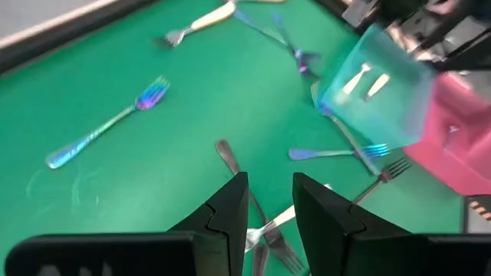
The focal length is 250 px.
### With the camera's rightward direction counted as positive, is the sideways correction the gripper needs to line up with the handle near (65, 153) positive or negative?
Negative.

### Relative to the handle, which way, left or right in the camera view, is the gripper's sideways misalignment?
Right.

